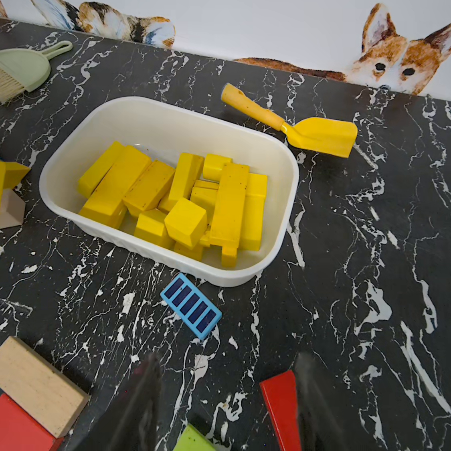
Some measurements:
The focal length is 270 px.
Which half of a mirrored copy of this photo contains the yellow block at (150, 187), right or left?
right

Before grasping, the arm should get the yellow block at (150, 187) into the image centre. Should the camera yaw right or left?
left

